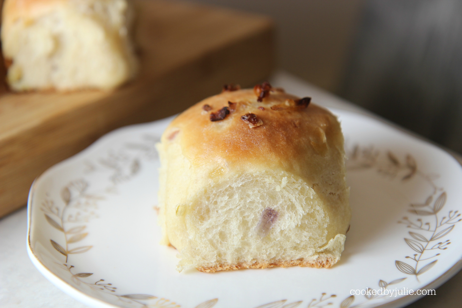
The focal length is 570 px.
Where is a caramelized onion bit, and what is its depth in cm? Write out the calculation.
Pixel: (293, 104)
Opposite edges: (271, 108), (311, 100)
Span in the image = √((311 - 271)² + (108 - 100)²) = 41 px
Real span ≈ 1.4 cm
Distance = focal length · real span / span in the image = 570 · 1.4 / 41 = 19.5 cm
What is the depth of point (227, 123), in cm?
19.2
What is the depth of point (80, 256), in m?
0.20
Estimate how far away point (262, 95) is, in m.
0.20
